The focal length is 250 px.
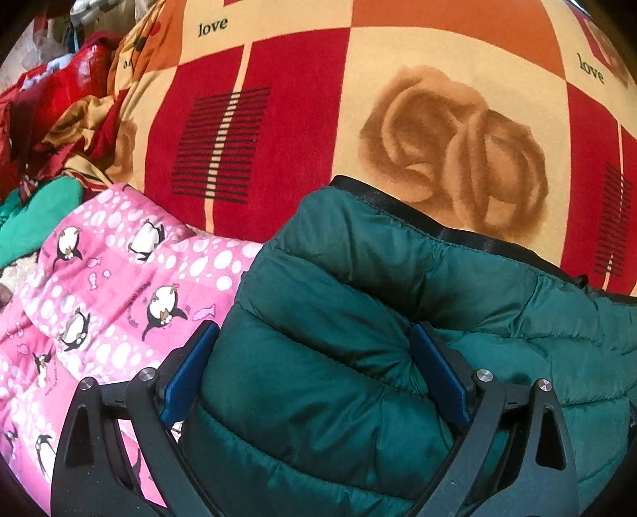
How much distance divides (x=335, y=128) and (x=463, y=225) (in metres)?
0.15

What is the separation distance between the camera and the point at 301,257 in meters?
0.13

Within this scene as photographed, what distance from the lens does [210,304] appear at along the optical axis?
0.595 feet

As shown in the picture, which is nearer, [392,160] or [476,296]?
[476,296]

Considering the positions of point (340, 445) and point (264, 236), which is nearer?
point (340, 445)

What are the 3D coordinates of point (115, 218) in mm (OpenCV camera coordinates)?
(-244, -52, 223)

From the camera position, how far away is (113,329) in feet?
0.52

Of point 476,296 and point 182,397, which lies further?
point 476,296

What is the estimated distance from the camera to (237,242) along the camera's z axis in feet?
0.76

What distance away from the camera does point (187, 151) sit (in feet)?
0.82

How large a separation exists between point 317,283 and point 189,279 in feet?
0.46

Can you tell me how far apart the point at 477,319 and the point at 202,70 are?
0.40 m

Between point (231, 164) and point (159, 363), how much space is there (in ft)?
0.67

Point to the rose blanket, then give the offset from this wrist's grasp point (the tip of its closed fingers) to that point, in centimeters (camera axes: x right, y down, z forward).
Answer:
(303, 119), offset (-1.2, -17.4, 8.2)

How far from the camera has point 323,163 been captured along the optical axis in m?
0.21

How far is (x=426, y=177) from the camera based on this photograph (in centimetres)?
19.0

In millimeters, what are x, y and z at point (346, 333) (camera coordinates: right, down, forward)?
(14, 33, 107)

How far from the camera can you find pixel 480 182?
0.580 ft

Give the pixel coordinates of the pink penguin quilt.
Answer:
(100, 286)
